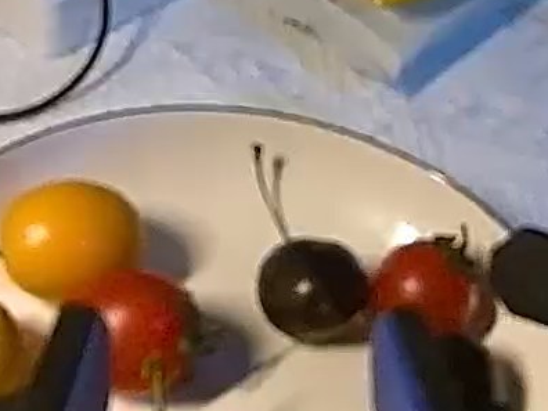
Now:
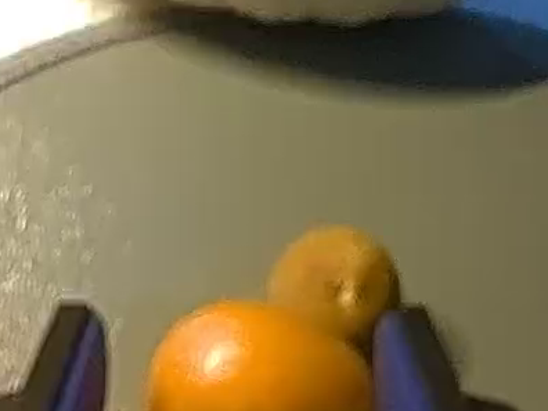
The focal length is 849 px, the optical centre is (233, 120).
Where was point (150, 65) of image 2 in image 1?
out of view
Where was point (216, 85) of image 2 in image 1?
out of view
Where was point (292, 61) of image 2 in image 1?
out of view
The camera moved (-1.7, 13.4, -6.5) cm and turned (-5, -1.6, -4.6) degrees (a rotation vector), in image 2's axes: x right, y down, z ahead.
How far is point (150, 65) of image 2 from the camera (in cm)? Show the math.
Match in image 1: out of view, so can't triangulate
Depth: about 20.4 cm
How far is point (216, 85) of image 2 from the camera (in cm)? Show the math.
Match in image 1: out of view, so can't triangulate
Depth: about 20.3 cm
